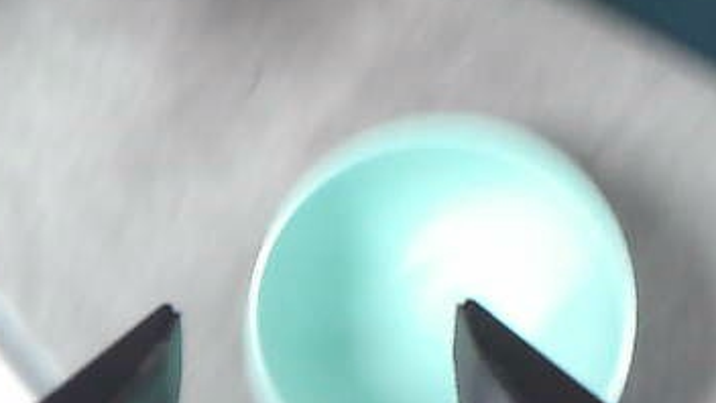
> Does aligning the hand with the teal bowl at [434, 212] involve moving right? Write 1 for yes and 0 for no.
1
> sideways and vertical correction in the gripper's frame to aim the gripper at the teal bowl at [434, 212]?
right: 1.7 in, down: 3.2 in
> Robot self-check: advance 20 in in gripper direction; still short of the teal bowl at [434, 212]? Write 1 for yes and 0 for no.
0
